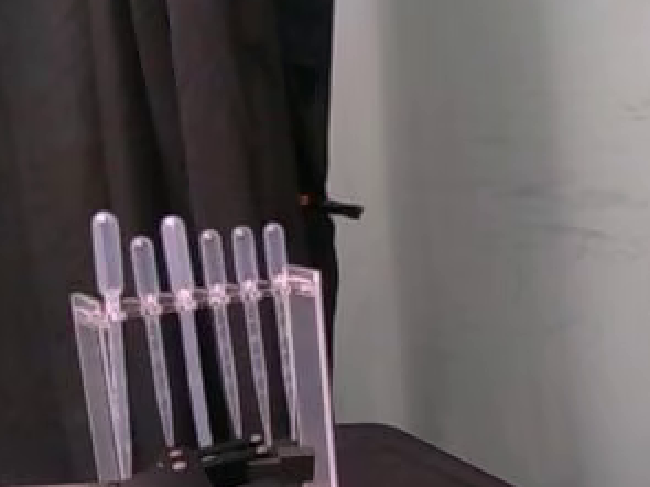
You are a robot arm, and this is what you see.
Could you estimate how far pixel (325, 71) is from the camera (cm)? 128.2cm, roughly.
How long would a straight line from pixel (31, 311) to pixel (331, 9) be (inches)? My estimate is 22.7in.
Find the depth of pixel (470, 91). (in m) I'd say 1.157m.
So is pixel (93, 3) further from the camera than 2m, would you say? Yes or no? no
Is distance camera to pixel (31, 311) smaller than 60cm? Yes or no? no
